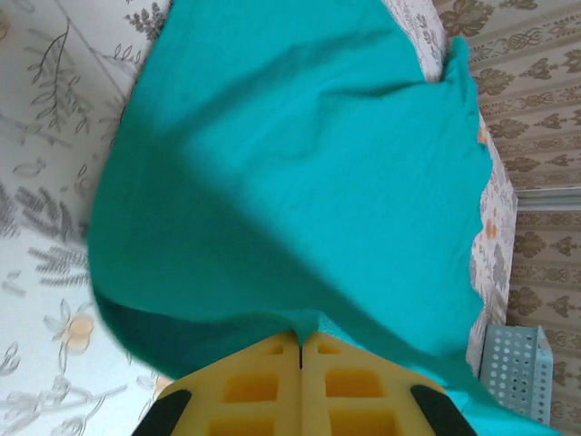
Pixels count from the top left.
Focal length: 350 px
### Tell me how far into the scene the surface at 432,38 sits, measured from the camera. Roughly is fine.
474 mm

### From the camera's viewpoint, is the surface at 333,251 closer in than the surface at 492,196? (Y/N)
Y

### How far does the camera sit from the surface at 513,222? Roughly is fine.
832 mm

### Checking: how far is the surface at 432,38 from the surface at 492,196? Roughly is fine.
364 mm

